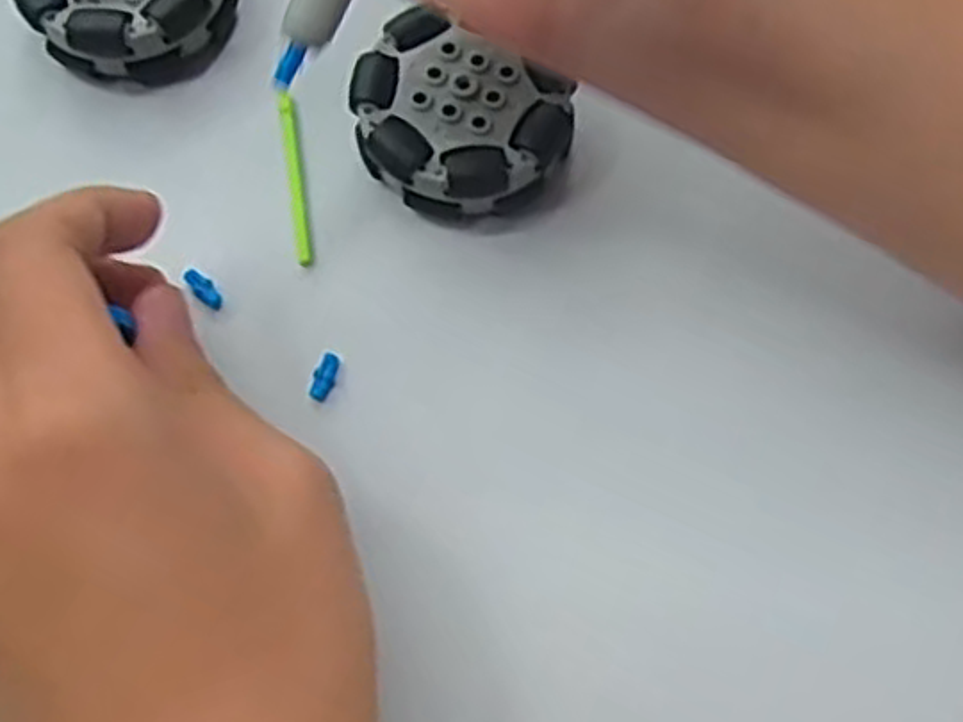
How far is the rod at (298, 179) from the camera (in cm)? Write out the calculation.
Endpoints: (286, 90), (307, 270)
Real size ≈ 5.1 cm
Size in the image = √((307 − 286)² + (270 − 90)²) = 181 px
Focal length ≈ 1110 px
Distance = focal length × real size / size in the image = 1110 × 5.1 / 181 = 31.3 cm
